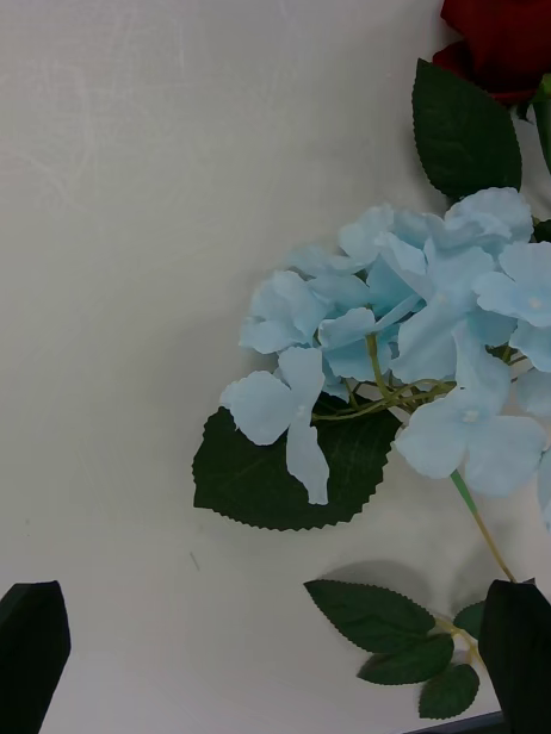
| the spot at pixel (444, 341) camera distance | 17.1cm |
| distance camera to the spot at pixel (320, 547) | 26.4cm |
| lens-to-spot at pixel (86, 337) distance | 23.0cm |
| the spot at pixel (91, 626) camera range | 25.0cm |
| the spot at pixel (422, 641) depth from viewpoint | 27.4cm |
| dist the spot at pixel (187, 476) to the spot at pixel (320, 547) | 8.6cm |
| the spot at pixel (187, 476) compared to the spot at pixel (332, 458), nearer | The spot at pixel (332, 458) |
